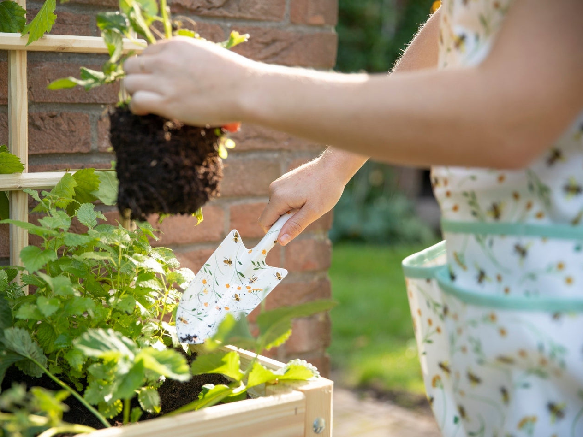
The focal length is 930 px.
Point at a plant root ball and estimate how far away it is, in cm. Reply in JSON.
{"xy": [163, 164], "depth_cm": 89.1}
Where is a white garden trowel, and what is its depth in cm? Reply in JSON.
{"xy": [228, 285], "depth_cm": 107.7}
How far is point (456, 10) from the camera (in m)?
0.901
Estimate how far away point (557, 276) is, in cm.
86.0
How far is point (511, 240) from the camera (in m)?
0.874
